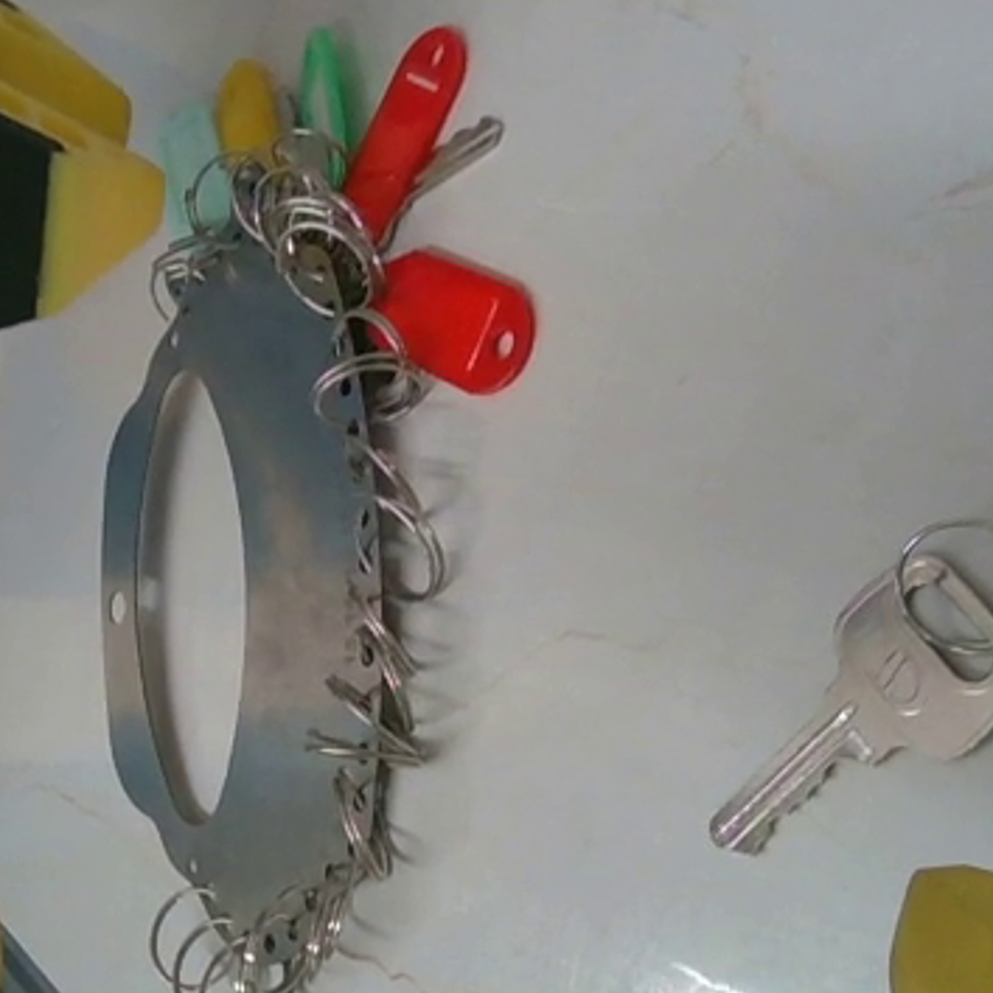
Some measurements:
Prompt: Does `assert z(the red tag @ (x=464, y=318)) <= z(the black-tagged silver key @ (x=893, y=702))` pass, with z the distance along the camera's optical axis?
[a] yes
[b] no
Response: b

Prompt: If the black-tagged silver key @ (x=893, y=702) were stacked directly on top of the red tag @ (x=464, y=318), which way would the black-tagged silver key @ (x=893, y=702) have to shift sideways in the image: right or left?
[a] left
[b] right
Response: a

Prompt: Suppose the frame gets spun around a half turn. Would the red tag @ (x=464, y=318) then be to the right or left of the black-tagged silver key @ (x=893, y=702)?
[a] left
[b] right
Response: b

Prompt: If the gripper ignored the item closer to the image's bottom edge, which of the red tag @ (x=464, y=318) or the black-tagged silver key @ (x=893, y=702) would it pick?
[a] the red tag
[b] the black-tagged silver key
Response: a

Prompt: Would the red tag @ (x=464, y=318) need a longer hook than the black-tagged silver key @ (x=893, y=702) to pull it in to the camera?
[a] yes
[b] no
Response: a

